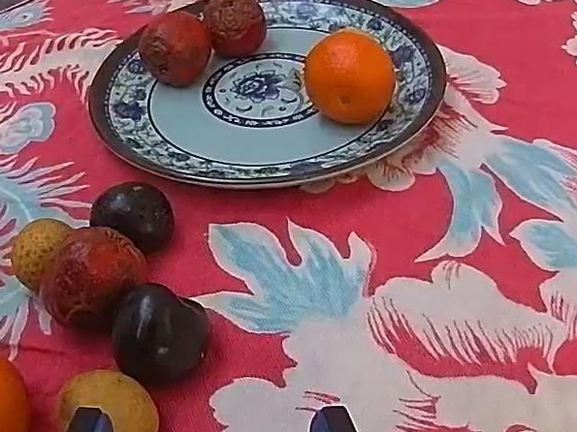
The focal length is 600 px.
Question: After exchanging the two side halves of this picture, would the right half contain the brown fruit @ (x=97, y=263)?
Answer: yes

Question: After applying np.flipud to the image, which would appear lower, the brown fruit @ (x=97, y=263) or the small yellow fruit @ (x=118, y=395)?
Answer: the brown fruit

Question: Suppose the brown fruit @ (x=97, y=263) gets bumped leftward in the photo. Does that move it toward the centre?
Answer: no

